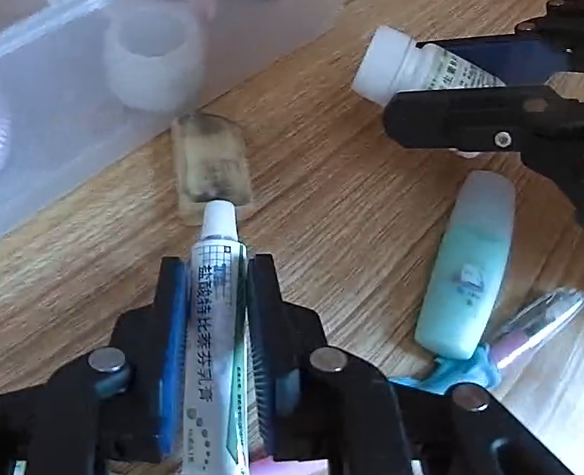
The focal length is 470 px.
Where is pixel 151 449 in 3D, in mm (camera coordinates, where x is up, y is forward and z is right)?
(-36, 68, -21)

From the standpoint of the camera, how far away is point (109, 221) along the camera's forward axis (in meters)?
0.15

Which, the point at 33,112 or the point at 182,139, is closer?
the point at 33,112

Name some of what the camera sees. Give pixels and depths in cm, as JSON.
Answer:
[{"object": "small brownish block", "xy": [209, 170], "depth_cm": 14.9}, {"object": "white ointment tube", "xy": [215, 346], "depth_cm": 10.8}]

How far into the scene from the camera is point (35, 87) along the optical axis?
0.312 ft

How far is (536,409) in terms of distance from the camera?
14.4cm

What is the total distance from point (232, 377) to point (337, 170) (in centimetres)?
9.1

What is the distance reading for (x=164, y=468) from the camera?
11.9 cm

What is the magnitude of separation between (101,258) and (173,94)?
0.06m

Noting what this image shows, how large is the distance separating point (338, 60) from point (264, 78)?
0.120ft

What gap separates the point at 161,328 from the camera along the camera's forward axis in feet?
0.30

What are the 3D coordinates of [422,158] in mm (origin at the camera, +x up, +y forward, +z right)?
(30, 179, 53)

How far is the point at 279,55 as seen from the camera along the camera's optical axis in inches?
7.27

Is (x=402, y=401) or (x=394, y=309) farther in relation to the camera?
(x=394, y=309)

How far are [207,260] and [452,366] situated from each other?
8.6cm

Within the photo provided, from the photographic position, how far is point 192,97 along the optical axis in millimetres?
159

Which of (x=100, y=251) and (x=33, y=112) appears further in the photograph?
(x=100, y=251)

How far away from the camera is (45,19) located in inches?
3.27
